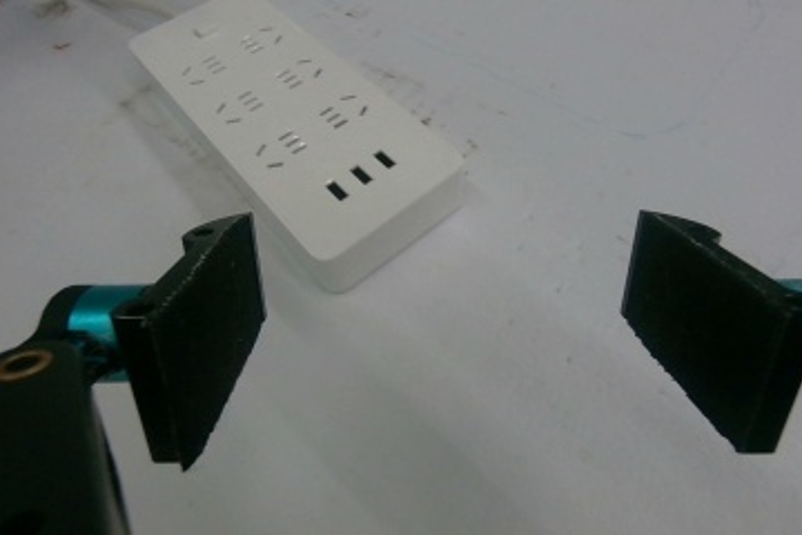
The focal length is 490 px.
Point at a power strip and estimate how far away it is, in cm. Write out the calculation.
Position in the image: (297, 128)
Endpoints: (230, 174), (360, 72)
Apparent span = √((360 - 230)² + (174 - 72)²) = 165 px
Actual span ≈ 8.7 cm
Distance from the camera = focal length × actual span / apparent span = 490 × 8.7 / 165 = 25.8 cm
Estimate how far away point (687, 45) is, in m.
0.293
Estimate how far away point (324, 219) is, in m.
0.210
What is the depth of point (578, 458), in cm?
18.5
